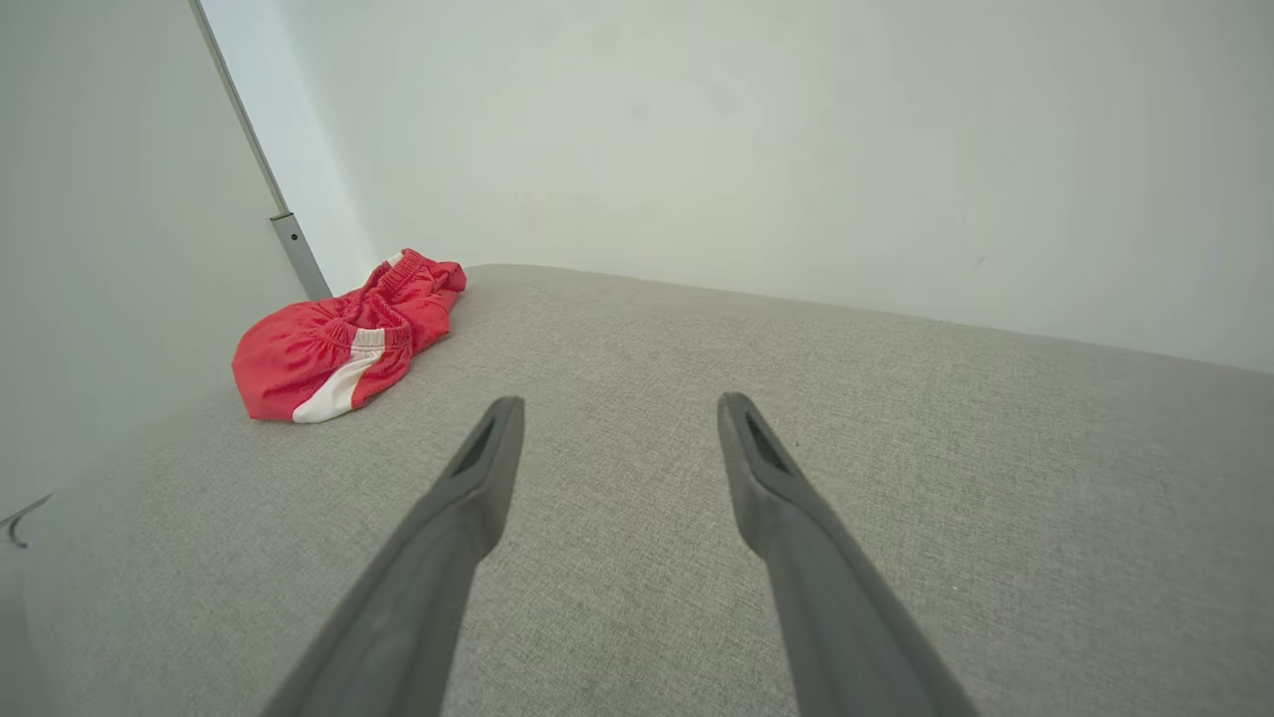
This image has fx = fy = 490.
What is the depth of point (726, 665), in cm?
16.4
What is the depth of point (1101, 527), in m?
0.179
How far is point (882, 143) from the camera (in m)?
0.465
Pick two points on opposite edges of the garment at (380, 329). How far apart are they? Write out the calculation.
True span ~ 21.6 cm
Opposite edges: (242, 396), (465, 288)
Span in the image = sqrt((465 - 242)**2 + (396 - 288)**2) = 248 px
